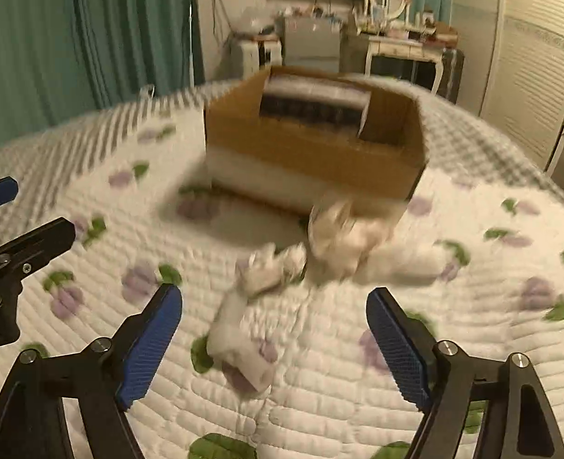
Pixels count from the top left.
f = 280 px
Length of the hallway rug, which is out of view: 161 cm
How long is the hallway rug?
The hallway rug is 161 cm long.
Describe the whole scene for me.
An open cardboard box sits on a bed covered with a white quilt patterned with purple flowers and green leaves, with some pale, crumpled items in front of it. Dark gripper fingers with blue pads show at the edges of the view. Behind the bed are green curtains, a white table and other furniture.
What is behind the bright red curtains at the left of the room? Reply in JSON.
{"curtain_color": "green", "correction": "The curtains at the left are green, not red", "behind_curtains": "not visible"}
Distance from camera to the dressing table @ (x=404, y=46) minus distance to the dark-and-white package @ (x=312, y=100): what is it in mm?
About 1334 millimetres.
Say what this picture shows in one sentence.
It shows a gripper's view of a bed in a room, with a box and a few pale, crumpled items lying on the bedding.
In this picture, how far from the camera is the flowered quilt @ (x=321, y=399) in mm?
About 171 millimetres.
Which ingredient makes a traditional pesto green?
Fresh basil
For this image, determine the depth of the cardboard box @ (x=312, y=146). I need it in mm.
About 233 millimetres.
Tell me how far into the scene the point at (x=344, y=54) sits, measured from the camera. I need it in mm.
About 1789 millimetres.
